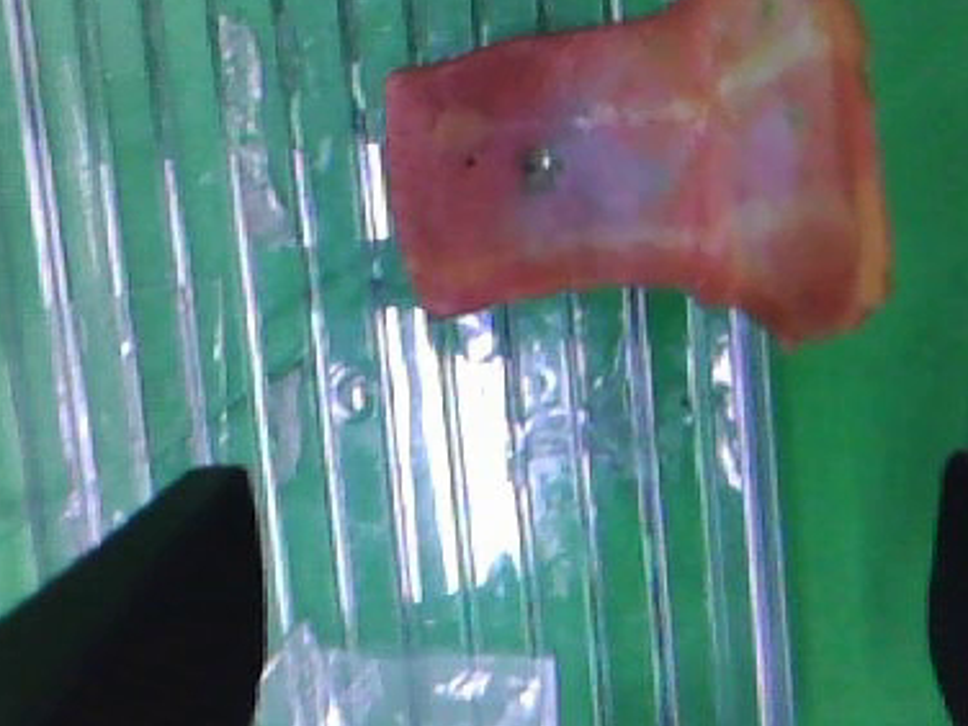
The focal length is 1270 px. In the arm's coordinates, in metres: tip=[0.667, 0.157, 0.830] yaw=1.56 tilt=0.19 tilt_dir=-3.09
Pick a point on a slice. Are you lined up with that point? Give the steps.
Slice: at (652, 194)
Where the gripper would land: (587, 305)
Offset right in the picture ≈ 0.010 m
Offset up in the picture ≈ 0.020 m
Picture right, in the arm's axes = (cos(yaw), sin(yaw)) = (cos(1.56), sin(1.56)) = (0.011, 1.000)
Picture up, in the arm's axes = (-sin(yaw), cos(yaw)) = (-1.000, 0.011)
Move = offset right × picture right + offset up × picture up = 0.010 × (0.011, 1.000) + 0.020 × (-1.000, 0.011) = (-0.020, 0.010) m
Target = tip + move = (0.667, 0.157) + (-0.020, 0.010) = (0.647, 0.167) m
Length of the move = √((-0.020)² + 0.010²) = 0.022 m
Lined up (within 0.02 m)? 0.022 ≥ 0.02, so no
